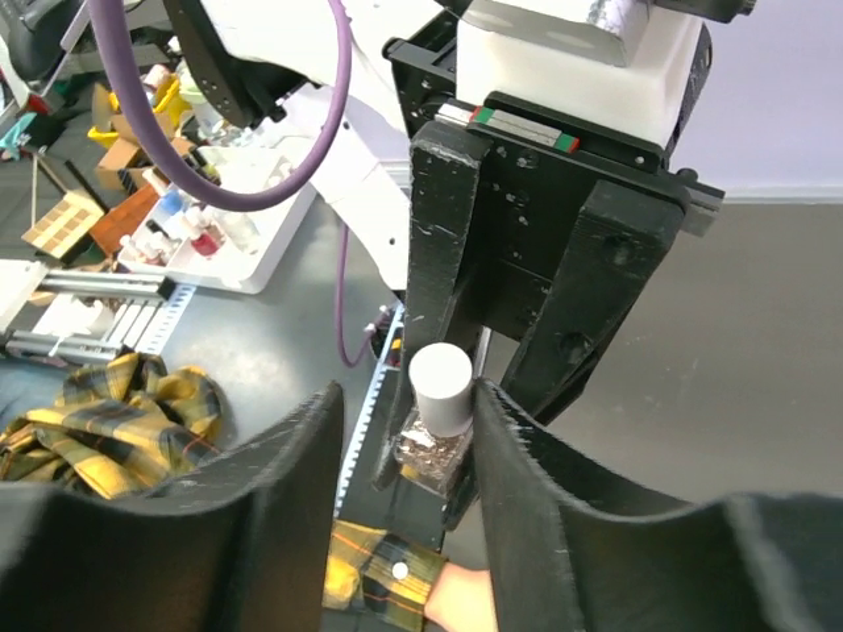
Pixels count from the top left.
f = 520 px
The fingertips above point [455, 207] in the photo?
No.
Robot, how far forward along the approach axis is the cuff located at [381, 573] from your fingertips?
Approximately 35 millimeters.
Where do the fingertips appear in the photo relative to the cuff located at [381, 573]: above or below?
Above.
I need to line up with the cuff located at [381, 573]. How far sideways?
30 millimeters left.
